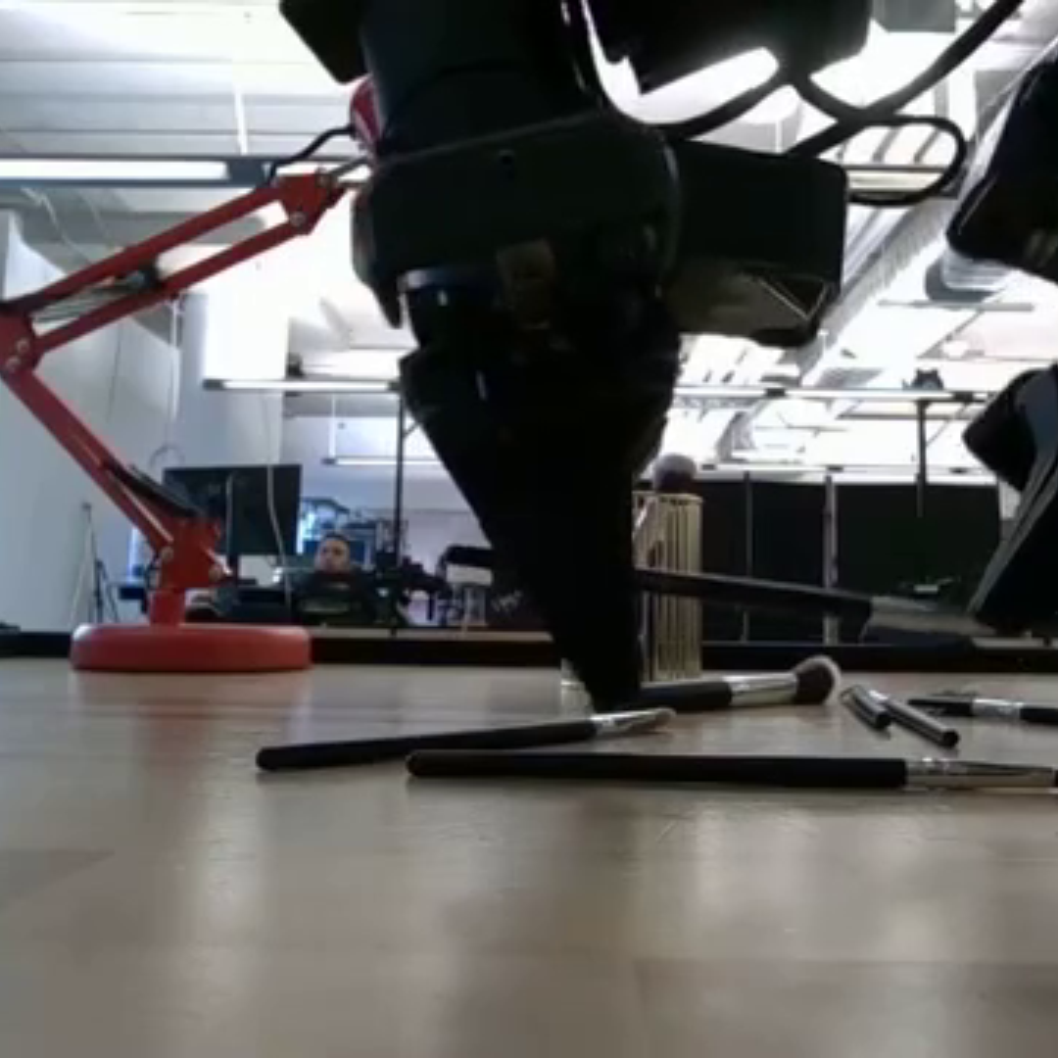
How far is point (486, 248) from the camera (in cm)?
15.8
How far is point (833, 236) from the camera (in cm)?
23.2
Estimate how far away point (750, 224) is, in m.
0.23
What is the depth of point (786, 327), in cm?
27.1
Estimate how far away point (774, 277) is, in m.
0.24
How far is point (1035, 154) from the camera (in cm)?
23.2
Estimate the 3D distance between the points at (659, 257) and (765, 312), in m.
0.09
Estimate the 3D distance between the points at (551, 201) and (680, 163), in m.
0.02
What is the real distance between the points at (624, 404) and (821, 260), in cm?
5.9
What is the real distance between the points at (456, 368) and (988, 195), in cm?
15.0
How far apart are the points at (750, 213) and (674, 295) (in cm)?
3.4
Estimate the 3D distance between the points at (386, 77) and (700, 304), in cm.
10.2
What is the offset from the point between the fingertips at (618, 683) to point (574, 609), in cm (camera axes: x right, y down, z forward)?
-1.1, -1.9, -0.7
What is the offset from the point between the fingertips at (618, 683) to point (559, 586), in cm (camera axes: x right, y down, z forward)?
-1.4, -2.4, -0.7
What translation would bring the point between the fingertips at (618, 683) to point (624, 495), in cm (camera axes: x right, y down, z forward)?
0.1, -4.6, -1.0
